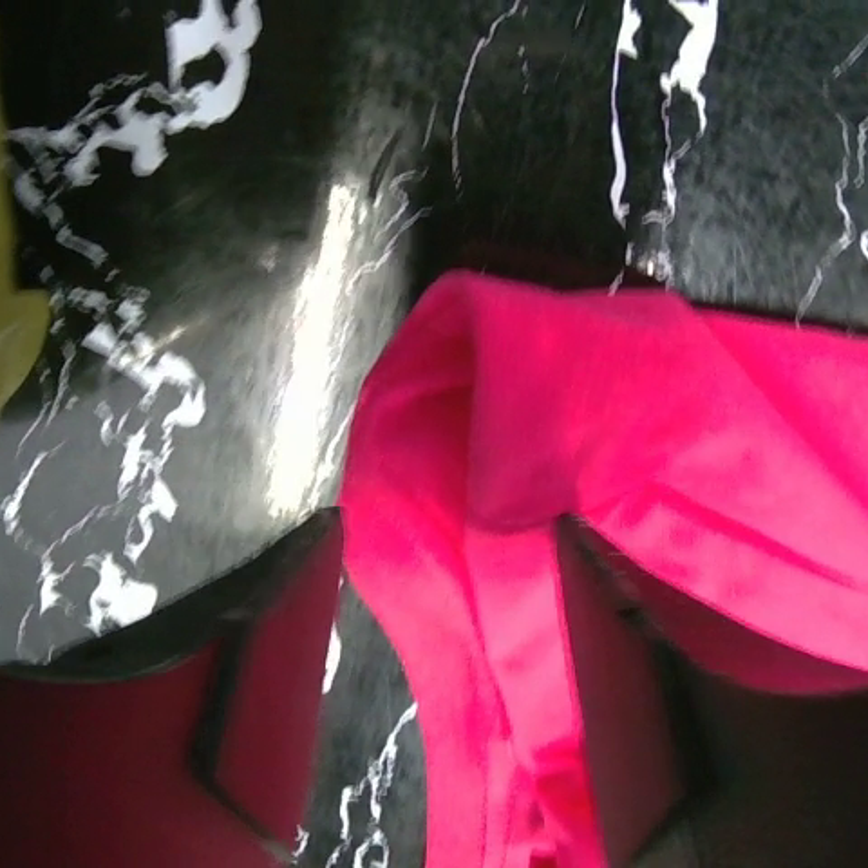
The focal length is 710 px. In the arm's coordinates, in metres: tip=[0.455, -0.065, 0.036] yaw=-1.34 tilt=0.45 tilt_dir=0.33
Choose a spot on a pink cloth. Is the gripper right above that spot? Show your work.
Pink cloth: at (820, 492)
Spot straight below the gripper: (450, 518)
Offset right in the picture ≈ 0.077 m
Offset up in the picture ≈ 0.010 m
Picture right, in the arm's axes = (cos(yaw), sin(yaw)) = (cos(-1.34), sin(-1.34)) = (0.229, -0.973)
Picture up, in the arm's axes = (-sin(yaw), cos(yaw)) = (0.973, 0.229)
Move = offset right × picture right + offset up × picture up = 0.077 × (0.229, -0.973) + 0.010 × (0.973, 0.229) = (0.027, -0.073) m
Goal = tip + move = (0.455, -0.065) + (0.027, -0.073) = (0.482, -0.138) m
Distance to move = √(0.027² + (-0.073)²) = 0.078 m
Lined up (within 0.02 m)? 0.078 ≥ 0.02, so no
